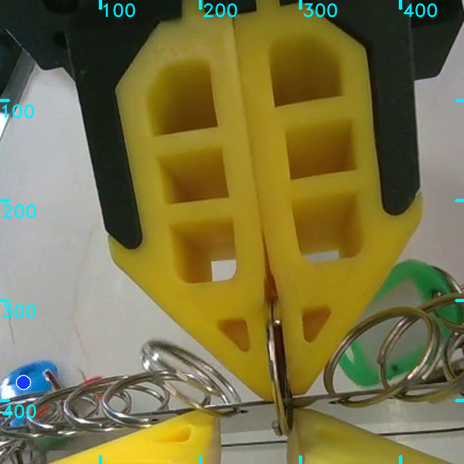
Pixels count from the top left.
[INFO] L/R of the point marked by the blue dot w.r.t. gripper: Left
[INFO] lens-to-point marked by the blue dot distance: 7 inches
